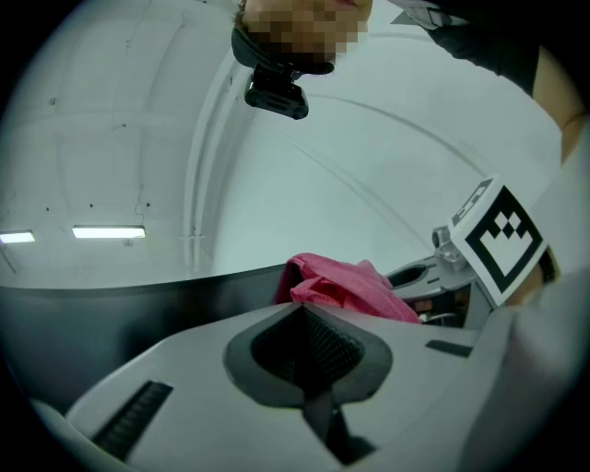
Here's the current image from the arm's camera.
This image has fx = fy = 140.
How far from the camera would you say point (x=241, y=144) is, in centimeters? 131.1 centimeters.
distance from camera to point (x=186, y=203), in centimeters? 140.7 centimeters.
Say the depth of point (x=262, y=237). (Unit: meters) 1.016 meters.
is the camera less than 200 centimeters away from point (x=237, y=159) Yes.
